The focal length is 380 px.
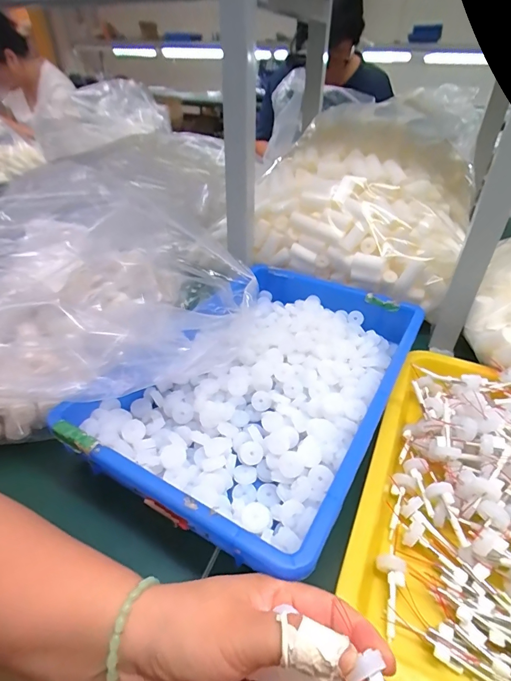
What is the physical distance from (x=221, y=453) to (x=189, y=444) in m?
0.04

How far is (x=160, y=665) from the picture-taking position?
192 mm

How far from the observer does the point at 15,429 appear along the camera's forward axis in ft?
1.16

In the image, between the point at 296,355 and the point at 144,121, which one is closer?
the point at 296,355

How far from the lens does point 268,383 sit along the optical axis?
1.367ft

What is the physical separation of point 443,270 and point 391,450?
27.0 cm

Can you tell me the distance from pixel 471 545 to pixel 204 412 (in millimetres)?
244

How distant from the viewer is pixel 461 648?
243 millimetres

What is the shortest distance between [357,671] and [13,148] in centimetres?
136.5

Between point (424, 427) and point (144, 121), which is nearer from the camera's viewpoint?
point (424, 427)

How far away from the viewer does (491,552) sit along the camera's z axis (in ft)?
0.89

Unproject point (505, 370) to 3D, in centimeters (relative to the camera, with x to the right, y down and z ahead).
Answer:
(27.3, 3.2, 41.2)

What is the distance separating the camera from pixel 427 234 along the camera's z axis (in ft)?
1.64

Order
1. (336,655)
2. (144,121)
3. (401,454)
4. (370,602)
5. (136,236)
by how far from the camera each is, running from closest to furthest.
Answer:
(336,655) < (370,602) < (401,454) < (136,236) < (144,121)

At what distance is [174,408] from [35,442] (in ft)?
0.44

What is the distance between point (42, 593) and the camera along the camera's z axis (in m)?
0.22

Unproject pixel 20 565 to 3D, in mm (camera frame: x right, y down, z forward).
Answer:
(-140, 135, 226)

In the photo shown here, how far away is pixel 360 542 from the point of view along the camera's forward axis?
0.900ft

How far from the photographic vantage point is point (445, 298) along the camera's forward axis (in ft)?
1.58

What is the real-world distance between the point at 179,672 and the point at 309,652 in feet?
0.22

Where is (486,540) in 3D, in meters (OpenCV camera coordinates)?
(0.167, 0.145, 0.274)

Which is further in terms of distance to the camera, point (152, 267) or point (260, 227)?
point (260, 227)

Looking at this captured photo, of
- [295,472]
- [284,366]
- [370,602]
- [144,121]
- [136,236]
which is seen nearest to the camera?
[370,602]
